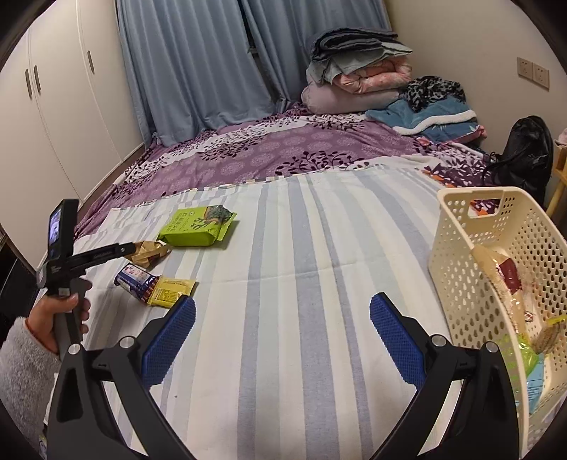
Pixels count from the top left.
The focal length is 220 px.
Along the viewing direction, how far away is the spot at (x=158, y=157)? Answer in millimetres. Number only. 1167
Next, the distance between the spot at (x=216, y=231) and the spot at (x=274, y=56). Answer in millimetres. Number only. 1268
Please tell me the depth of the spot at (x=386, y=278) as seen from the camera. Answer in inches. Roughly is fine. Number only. 10
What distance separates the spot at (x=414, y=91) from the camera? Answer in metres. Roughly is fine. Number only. 0.76
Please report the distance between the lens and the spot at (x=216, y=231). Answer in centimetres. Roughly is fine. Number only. 34
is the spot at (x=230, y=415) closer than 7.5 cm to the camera no
